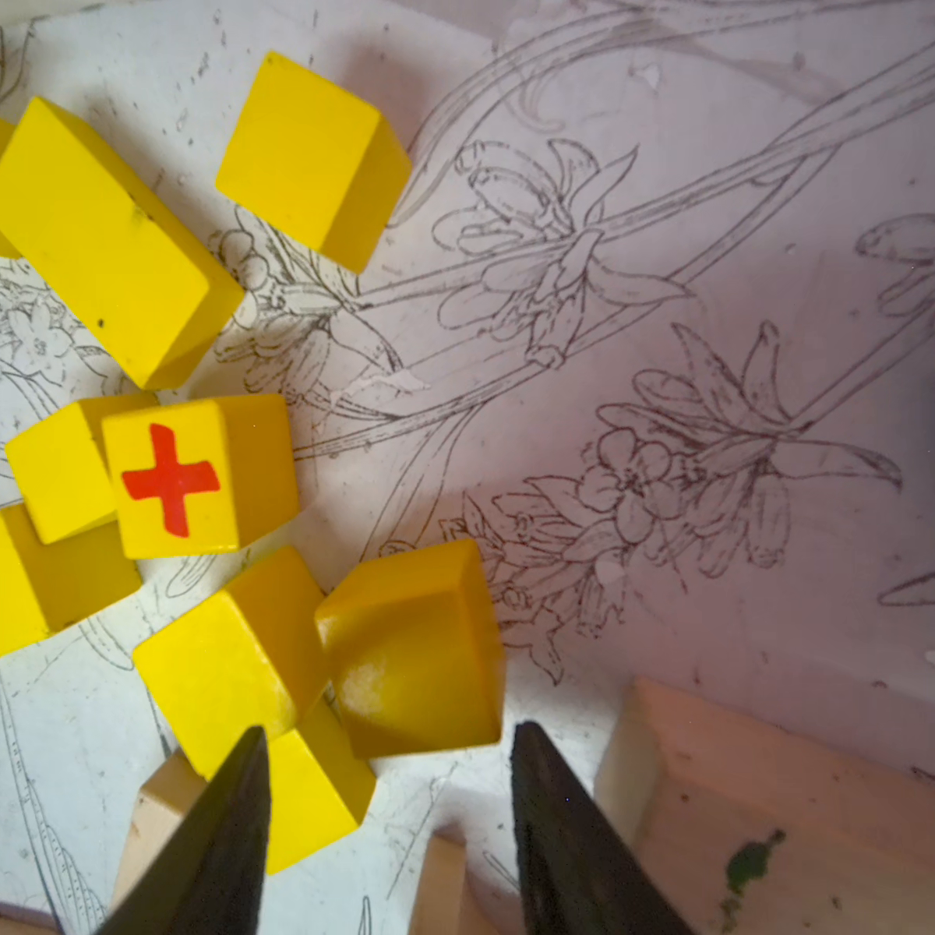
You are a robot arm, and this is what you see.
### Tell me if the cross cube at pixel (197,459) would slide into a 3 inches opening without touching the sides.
Yes

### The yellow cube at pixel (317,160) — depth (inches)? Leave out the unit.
3.7

